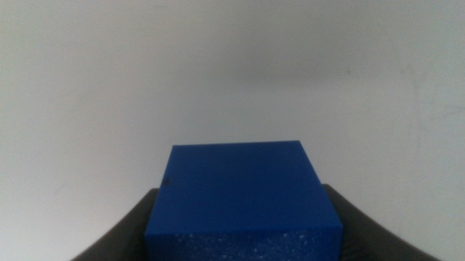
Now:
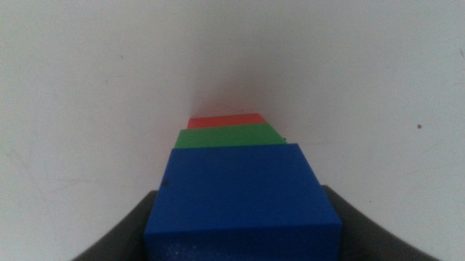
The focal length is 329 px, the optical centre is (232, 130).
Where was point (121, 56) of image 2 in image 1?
out of view
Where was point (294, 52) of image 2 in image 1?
out of view
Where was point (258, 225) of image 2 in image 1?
on the gripper
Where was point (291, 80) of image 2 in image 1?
out of view
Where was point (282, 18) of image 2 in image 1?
out of view
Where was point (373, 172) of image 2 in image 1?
out of view
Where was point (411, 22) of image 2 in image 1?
out of view
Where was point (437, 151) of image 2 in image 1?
out of view
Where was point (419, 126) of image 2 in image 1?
out of view
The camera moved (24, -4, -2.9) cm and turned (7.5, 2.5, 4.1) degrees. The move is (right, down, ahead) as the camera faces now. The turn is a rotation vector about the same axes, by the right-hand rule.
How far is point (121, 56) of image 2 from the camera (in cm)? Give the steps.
In image 1: out of view, so can't triangulate
Depth ≈ 20.8 cm
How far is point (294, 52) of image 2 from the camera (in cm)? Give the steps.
In image 1: out of view, so can't triangulate
Depth ≈ 22.8 cm
